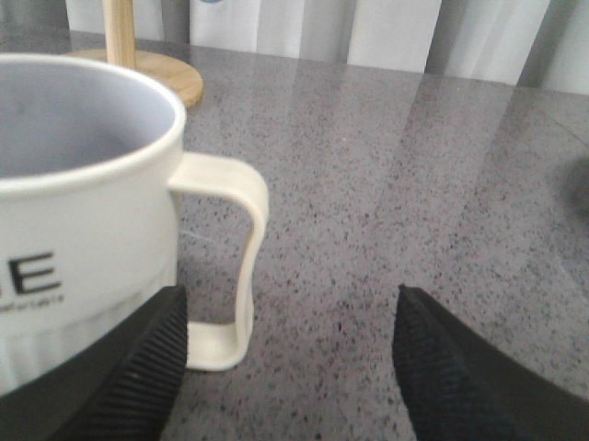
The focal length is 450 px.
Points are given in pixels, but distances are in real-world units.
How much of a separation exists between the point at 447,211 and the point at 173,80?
25.0 centimetres

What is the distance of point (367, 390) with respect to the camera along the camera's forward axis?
176mm

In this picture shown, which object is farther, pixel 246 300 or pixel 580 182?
pixel 580 182

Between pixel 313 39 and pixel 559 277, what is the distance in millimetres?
391

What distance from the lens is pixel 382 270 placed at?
23.7cm

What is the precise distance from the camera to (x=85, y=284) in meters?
0.109

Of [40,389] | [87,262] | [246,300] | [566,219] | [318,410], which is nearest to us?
[40,389]

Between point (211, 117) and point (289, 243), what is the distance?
6.54 inches

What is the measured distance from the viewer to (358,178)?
315mm

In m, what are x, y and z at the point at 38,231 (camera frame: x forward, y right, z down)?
(0.095, -0.052, 0.005)

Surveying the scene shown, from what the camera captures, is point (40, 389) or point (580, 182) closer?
point (40, 389)

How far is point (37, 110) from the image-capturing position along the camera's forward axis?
0.154 meters

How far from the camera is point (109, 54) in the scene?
37.4 centimetres

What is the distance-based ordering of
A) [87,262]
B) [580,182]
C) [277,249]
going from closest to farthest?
[87,262] → [277,249] → [580,182]

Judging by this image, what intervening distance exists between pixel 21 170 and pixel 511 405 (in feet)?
0.538

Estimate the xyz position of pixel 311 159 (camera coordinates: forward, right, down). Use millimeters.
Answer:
(330, 15, -37)

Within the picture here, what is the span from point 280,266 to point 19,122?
12.7cm

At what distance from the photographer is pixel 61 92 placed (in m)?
0.152

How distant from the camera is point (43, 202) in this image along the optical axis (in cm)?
9.2

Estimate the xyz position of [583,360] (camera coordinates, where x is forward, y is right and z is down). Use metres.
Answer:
(0.205, 0.131, 0.068)

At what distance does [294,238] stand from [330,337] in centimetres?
6.8

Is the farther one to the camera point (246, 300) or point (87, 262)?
point (246, 300)

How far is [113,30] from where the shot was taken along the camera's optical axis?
0.363m
